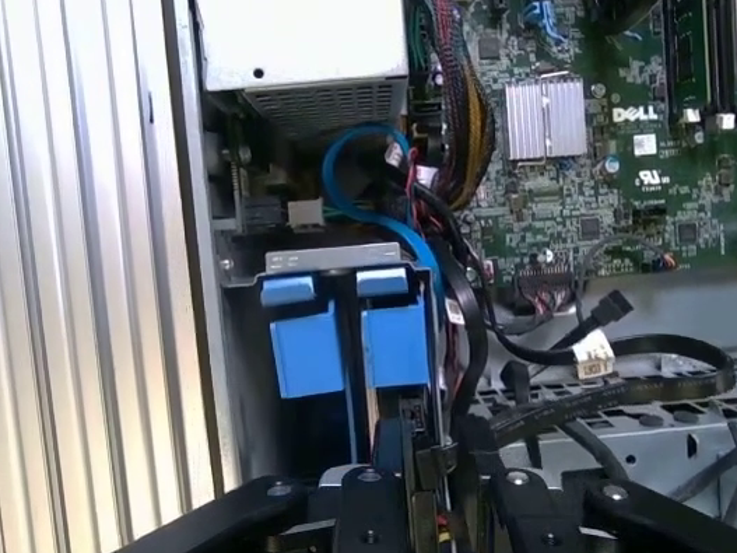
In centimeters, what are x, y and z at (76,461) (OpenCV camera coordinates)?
(-18.0, 11.4, 34.4)

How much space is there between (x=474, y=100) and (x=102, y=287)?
0.802ft

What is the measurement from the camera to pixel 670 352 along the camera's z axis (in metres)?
0.315

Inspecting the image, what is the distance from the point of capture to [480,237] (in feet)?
1.032

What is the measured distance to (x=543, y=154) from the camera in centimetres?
30.5

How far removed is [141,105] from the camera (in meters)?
0.331

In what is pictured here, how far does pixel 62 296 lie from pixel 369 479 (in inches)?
11.58

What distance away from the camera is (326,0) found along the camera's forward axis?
0.544 ft

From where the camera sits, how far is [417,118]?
0.304 m

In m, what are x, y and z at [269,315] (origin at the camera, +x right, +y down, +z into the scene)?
(-0.034, 0.013, 0.189)

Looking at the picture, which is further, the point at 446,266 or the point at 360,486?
the point at 446,266

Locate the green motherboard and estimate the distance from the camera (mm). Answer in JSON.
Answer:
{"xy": [596, 114], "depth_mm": 308}

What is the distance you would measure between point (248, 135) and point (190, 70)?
42 millimetres

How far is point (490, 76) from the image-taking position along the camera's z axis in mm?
307

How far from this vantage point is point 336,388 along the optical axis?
7.24 inches

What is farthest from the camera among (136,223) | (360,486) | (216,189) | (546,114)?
(136,223)

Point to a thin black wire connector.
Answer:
(424, 480)

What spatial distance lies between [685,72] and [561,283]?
0.132m

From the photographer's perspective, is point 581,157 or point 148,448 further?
point 148,448
